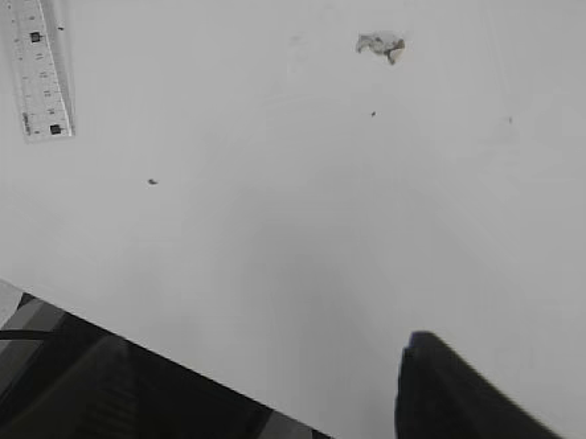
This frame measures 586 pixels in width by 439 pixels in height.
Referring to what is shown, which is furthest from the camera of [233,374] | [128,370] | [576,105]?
[233,374]

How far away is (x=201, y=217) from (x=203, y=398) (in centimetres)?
46.0

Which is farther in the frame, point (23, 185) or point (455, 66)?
point (23, 185)

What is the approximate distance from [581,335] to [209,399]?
20.26 inches

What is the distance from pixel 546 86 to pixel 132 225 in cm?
22.8

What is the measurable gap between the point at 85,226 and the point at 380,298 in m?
0.168

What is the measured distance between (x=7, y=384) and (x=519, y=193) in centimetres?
66.2

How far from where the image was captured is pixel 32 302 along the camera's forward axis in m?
0.955

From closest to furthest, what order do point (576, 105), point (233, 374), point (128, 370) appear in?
point (128, 370), point (576, 105), point (233, 374)

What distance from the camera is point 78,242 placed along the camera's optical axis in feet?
1.188

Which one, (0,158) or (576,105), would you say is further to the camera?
(0,158)

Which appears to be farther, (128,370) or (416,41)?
(416,41)

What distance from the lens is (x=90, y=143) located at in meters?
0.356

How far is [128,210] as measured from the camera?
14.07 inches

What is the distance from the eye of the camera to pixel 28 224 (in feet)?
1.194

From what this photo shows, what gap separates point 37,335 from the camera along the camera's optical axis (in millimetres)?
783

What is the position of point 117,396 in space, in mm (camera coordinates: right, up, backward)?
(-28, -28, -104)

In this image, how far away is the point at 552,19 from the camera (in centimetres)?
32.8

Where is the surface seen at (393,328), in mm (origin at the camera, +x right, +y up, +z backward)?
(53, -58, -348)

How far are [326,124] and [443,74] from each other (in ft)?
0.212

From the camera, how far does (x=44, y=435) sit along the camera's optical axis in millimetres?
83

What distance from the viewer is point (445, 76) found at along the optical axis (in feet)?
1.099

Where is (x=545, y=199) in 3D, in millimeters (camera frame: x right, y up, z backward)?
(128, 10, -335)
